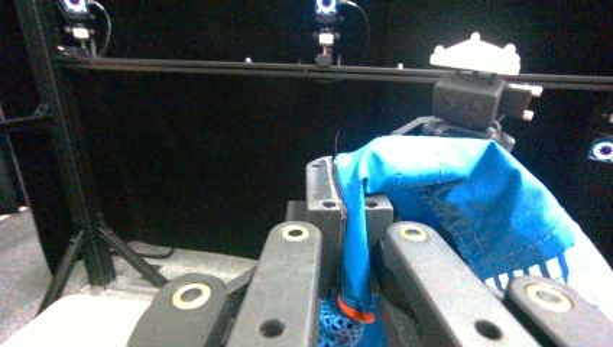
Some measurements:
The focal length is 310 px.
* **the surface at (433,161) to the surface at (367,203) dist (cm):** 2.4
* **depth to the blue fabric seen at (464,203) (cm):** 9.7
* **the surface at (521,255) depth value (cm):** 9.4
* **estimated depth of the surface at (433,161) (cm):** 9.2
* **distance camera to the surface at (252,255) (cm):** 149.9
